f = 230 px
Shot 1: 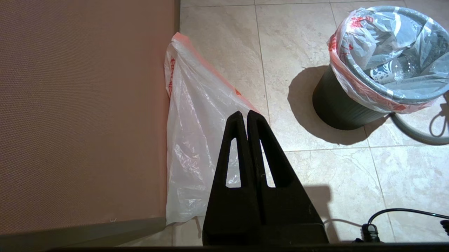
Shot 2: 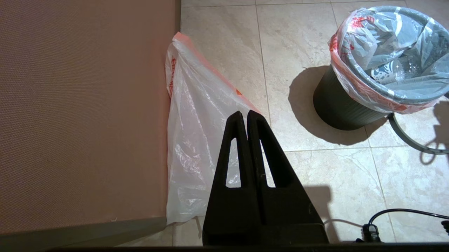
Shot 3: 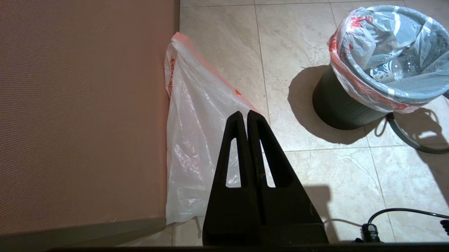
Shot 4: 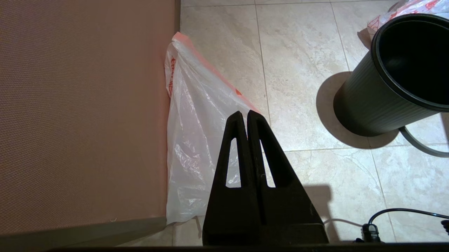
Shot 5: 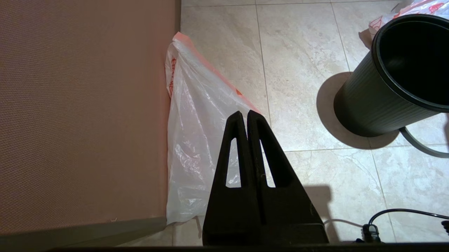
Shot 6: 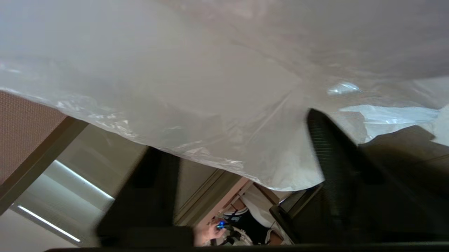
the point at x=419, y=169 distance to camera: 31.3 centimeters.
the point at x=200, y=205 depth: 79.8 centimeters.
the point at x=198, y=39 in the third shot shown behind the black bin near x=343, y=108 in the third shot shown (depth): 21.8 centimeters.
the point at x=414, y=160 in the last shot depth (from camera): 32.2 centimeters.
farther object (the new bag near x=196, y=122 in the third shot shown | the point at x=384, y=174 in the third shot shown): The point at x=384, y=174 in the third shot shown.
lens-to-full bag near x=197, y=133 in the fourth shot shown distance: 52.0 centimeters.
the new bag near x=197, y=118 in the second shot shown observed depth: 52.3 centimeters.
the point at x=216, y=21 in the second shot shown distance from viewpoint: 87.9 centimeters.
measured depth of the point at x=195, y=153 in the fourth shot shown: 51.0 centimeters.
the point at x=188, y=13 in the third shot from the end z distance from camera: 89.6 centimeters.
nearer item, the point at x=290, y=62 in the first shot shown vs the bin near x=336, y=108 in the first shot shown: The bin near x=336, y=108 in the first shot shown.
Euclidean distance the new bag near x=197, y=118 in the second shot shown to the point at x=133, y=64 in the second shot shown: 19.9 centimeters.
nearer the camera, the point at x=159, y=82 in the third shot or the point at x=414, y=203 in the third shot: The point at x=159, y=82 in the third shot.
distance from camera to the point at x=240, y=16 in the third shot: 88.9 centimeters.
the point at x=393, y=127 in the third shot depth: 73.7 centimeters.
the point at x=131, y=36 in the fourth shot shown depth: 37.3 centimeters.
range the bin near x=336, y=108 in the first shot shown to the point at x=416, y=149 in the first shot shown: 31.7 centimeters.
